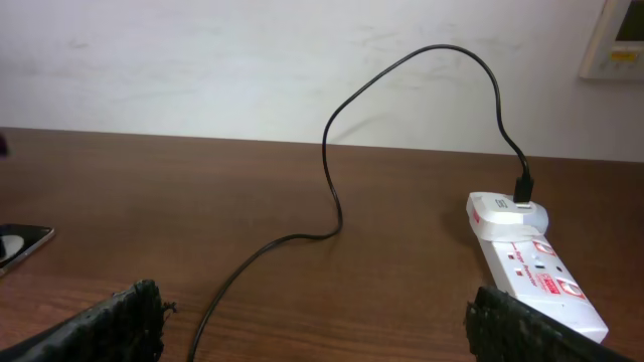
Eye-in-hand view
the phone at <25, 237> axial distance ahead of gripper: 0.241 m
the phone at <25, 237> lateral offset from jaws: left: 0.344 m
